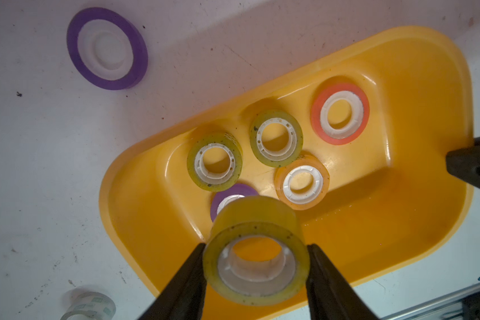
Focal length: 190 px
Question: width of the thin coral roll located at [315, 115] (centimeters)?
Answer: About 5.3 centimeters.

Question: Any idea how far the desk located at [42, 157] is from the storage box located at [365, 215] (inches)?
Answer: About 12.1 inches.

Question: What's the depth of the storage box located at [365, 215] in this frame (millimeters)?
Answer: About 189 millimeters.

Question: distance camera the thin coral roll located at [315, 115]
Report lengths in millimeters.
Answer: About 170 millimeters.

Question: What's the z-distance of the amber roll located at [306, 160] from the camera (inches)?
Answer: About 7.0 inches.

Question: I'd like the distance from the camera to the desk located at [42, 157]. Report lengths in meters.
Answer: About 0.171 meters.

